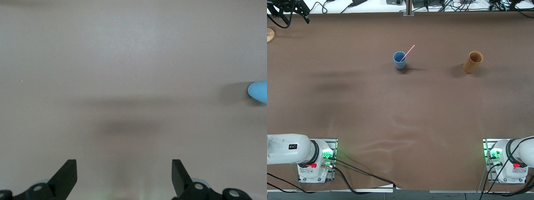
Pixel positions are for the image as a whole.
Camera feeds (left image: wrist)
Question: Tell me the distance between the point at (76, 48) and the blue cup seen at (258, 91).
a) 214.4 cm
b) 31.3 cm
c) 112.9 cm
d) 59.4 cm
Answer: d)

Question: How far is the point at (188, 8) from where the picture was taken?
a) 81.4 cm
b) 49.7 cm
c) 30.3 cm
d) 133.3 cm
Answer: b)

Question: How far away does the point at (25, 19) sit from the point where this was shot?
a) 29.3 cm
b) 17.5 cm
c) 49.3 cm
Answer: c)

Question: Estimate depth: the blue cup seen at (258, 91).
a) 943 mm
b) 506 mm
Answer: b)

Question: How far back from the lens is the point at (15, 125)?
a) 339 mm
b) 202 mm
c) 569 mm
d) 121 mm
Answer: c)

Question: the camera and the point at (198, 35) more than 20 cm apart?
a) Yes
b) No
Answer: a)

